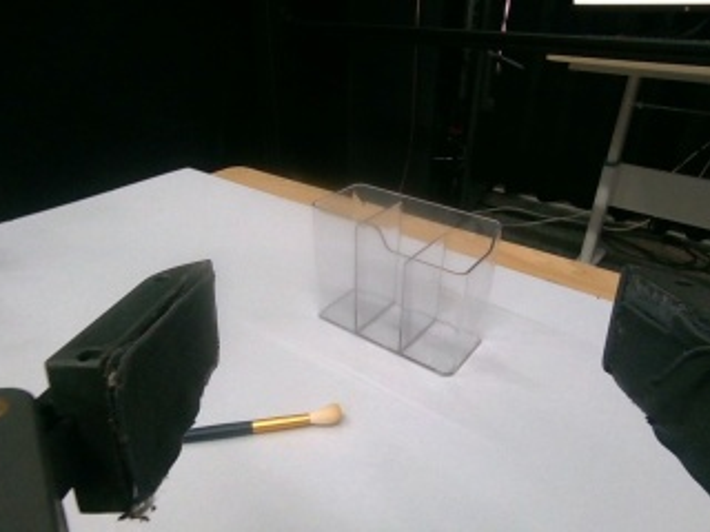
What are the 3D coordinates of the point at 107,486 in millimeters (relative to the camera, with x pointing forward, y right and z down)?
(70, -36, 32)

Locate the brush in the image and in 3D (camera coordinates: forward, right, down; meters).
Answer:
[276,424], at (0.297, -0.048, 0.098)

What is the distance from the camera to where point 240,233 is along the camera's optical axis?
0.543 m

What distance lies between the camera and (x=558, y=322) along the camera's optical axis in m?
0.401

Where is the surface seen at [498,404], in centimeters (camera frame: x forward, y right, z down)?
(32.0, 9.6, 9.3)

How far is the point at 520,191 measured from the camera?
2307 mm

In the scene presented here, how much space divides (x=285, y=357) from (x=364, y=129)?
133.0 cm

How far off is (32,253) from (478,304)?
1.469 ft

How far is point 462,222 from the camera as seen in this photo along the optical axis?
0.349 m

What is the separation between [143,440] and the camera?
0.235 ft

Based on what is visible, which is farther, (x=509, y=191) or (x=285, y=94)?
(x=509, y=191)

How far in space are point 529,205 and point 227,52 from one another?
1.471 m

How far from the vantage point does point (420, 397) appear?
326mm

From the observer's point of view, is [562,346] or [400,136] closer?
[562,346]

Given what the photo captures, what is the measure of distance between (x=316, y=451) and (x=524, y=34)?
40.37 inches

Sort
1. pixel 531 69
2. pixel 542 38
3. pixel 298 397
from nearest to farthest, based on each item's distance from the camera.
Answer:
1. pixel 298 397
2. pixel 542 38
3. pixel 531 69

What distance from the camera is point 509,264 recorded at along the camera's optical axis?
52.8 cm

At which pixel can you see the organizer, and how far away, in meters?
(404,275), 0.328 meters

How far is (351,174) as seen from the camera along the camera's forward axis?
5.423 feet
